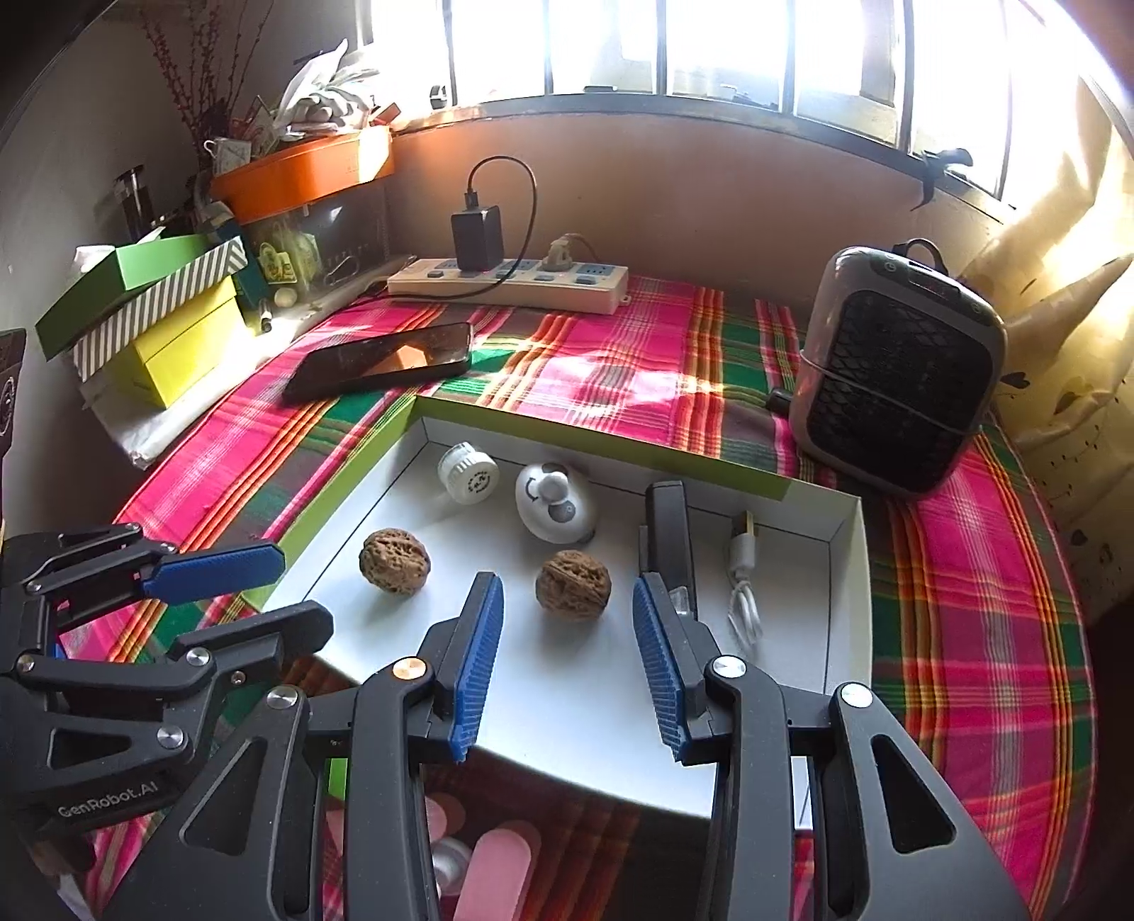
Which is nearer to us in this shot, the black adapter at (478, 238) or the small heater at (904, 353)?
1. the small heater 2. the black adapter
1
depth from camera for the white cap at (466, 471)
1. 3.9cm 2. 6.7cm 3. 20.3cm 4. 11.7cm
3
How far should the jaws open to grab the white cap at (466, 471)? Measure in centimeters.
3.0cm
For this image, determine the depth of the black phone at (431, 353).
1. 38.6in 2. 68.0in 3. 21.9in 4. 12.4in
4
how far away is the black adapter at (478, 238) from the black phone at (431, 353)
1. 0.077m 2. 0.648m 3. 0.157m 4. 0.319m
3
